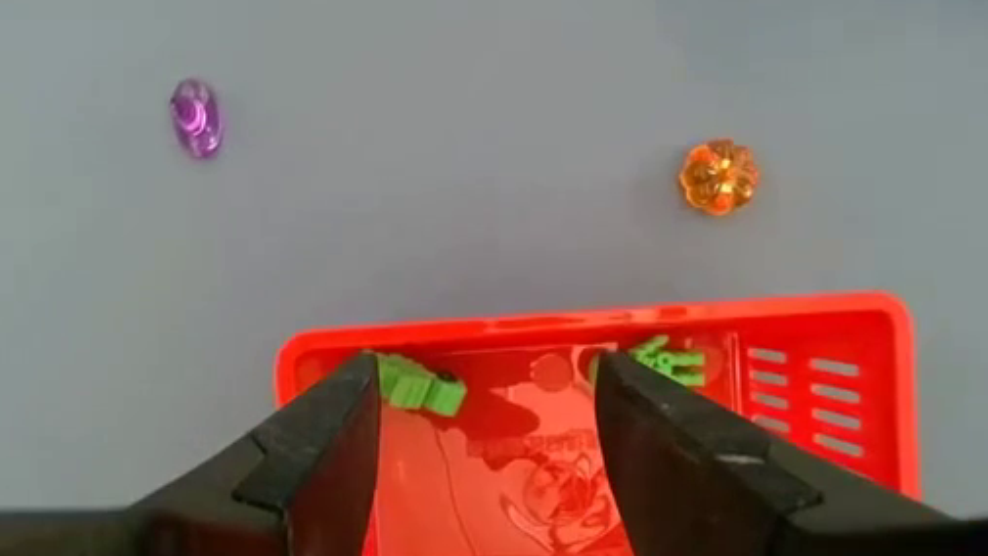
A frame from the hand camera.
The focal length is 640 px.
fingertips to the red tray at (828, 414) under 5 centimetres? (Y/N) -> N
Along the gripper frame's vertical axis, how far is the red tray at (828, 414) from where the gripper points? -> down by 4.0 centimetres
